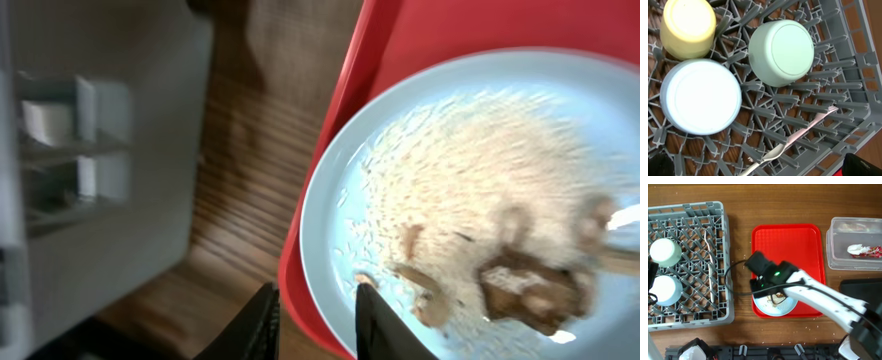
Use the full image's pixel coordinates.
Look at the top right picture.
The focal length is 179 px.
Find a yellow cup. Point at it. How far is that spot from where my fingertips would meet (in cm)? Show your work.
Where the fingertips would meet: at (756, 162), depth ≈ 9.5 cm
Yellow cup: at (687, 28), depth ≈ 21.5 cm
Ahead = object depth − fingertip depth = 21.5 − 9.5 = 12.0 cm
Right of the fingertips ≈ -8.5 cm
Down from the fingertips ≈ -11.9 cm
Total distance = √(ahead² + right² + down²) = √(12.0² + (-8.5)² + (-11.9)²) = 18.9 cm
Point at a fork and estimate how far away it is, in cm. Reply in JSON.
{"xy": [779, 149], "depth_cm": 35.9}
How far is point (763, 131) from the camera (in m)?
0.359
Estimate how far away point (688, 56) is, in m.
0.254
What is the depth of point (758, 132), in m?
0.368
